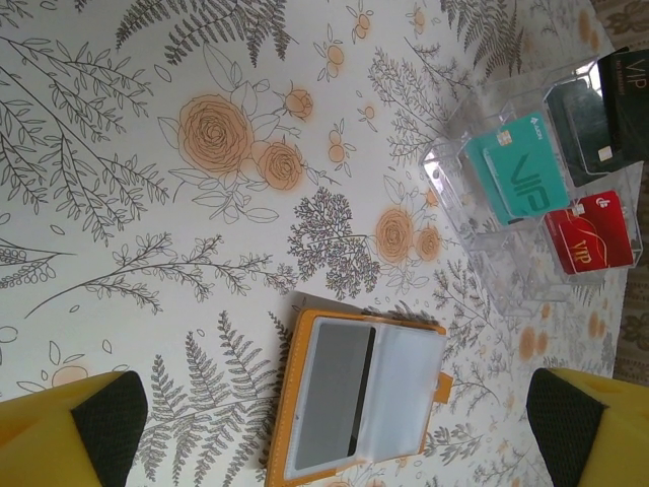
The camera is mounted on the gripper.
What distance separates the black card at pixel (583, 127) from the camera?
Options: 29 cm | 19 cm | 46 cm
29 cm
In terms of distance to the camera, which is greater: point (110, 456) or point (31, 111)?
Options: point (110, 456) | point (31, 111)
point (31, 111)
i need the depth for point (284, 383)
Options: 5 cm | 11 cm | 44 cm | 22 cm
22 cm
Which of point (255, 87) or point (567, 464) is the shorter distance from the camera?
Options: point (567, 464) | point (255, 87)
point (567, 464)
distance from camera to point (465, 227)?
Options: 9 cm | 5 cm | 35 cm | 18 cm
35 cm
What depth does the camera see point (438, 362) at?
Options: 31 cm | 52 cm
31 cm
